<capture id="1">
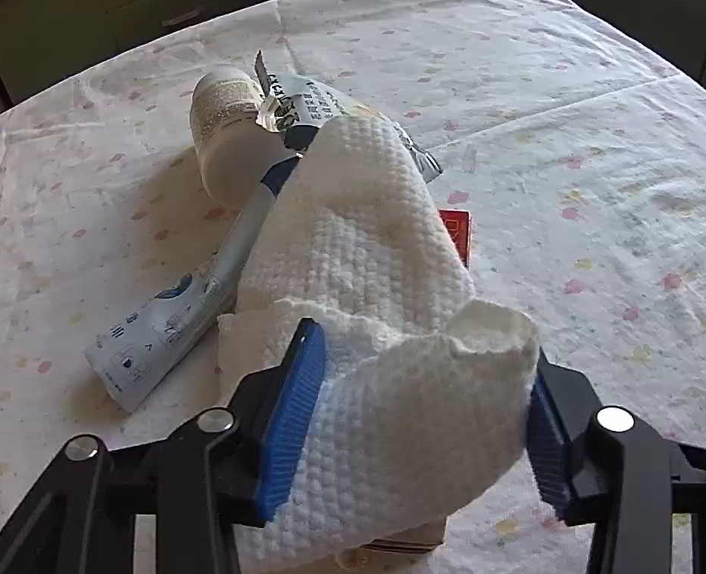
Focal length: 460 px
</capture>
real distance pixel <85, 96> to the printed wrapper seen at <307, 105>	24.4 cm.
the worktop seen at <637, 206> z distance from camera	19.6 cm.
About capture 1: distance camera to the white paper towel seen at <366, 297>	13.7 cm.
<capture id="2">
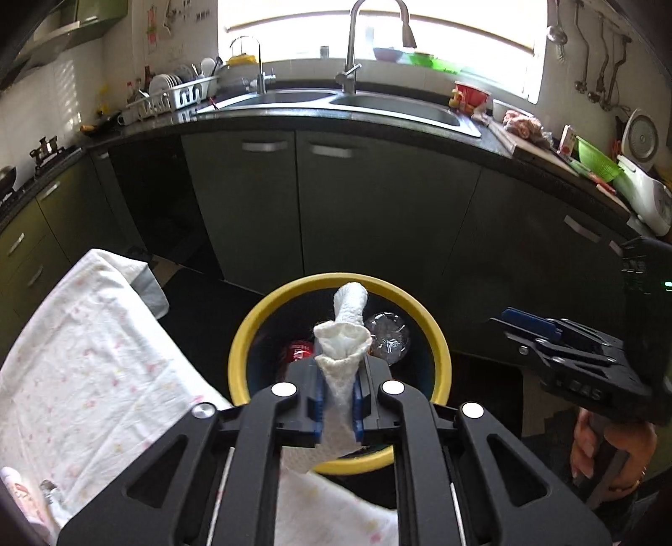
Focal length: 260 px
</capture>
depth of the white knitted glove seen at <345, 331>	10.5 cm.
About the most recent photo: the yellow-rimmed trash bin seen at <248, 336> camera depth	26.7 cm.
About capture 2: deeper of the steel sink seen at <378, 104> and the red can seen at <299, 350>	The steel sink.
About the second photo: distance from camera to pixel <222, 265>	99.7 cm.
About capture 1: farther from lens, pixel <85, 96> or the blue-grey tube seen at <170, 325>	Pixel <85, 96>.
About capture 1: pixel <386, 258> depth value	14.2 cm.
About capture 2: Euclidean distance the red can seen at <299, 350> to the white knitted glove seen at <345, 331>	22.3 cm.
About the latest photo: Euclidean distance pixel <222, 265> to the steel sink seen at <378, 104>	85.0 cm.
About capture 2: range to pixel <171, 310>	101.9 cm.
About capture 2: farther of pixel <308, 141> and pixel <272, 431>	Pixel <308, 141>.
